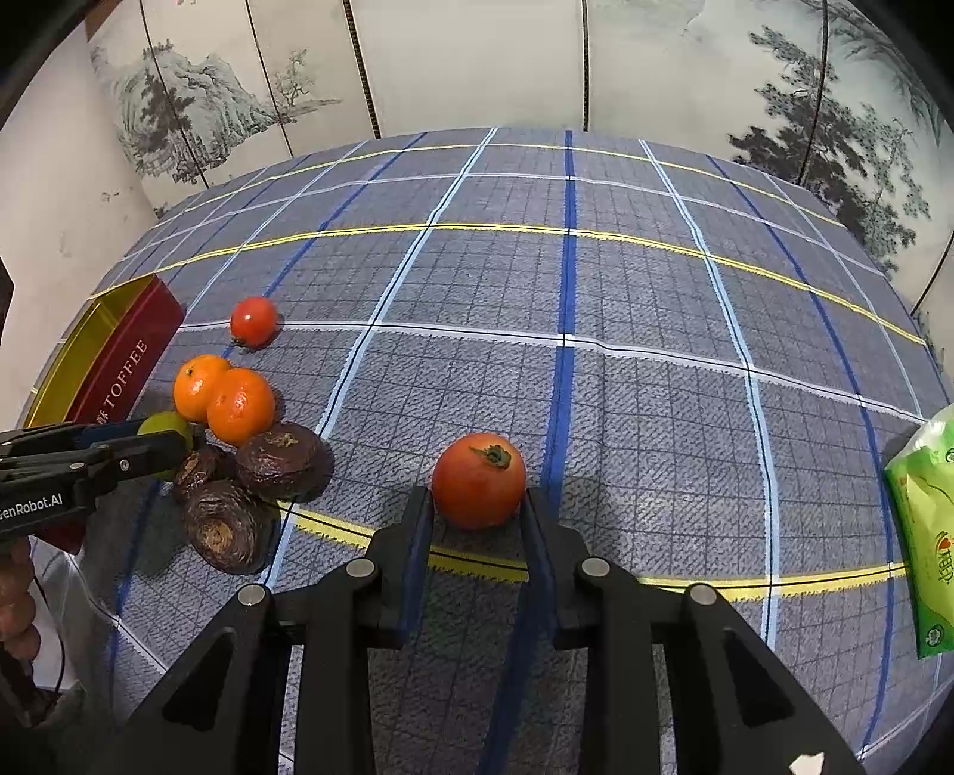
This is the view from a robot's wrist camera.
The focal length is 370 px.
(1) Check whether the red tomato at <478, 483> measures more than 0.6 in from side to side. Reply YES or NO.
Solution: YES
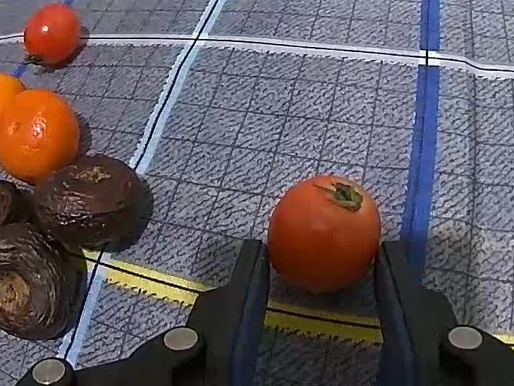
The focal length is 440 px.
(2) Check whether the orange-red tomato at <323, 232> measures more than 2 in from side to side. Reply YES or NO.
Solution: NO
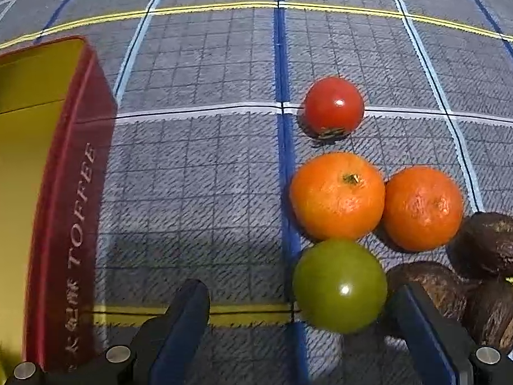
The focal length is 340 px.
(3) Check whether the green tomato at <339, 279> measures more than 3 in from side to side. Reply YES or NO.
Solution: NO
